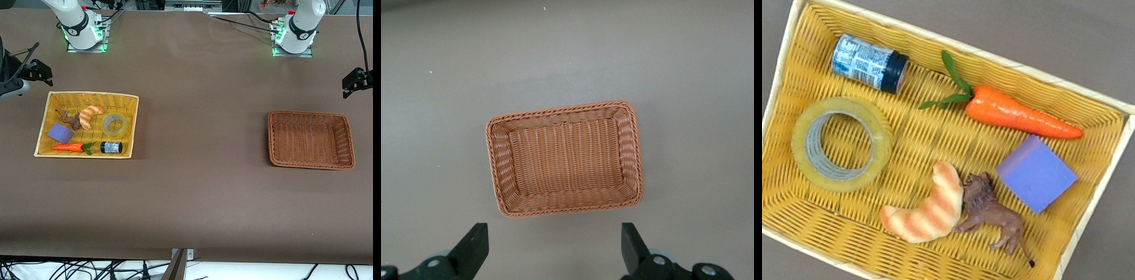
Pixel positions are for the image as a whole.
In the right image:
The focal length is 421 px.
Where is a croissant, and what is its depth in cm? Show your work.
Position in the image: (928, 208)
Opposite edges: (896, 235), (961, 183)
Apparent size = sqrt((961 - 896)^2 + (235 - 183)^2) = 83 px
Physical size ≈ 10.4 cm
Depth = focal length * physical size / apparent size = 421 * 10.4 / 83 = 52.8 cm
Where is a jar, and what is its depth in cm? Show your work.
Position in the image: (868, 63)
Opposite edges: (833, 52), (903, 76)
Apparent size = sqrt((903 - 833)^2 + (76 - 52)^2) = 74 px
Physical size ≈ 8.0 cm
Depth = focal length * physical size / apparent size = 421 * 8.0 / 74 = 45.5 cm
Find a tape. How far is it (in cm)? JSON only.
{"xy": [843, 143], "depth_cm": 53.6}
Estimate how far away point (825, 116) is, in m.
0.488
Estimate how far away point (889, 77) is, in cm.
46.5
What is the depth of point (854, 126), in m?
0.529
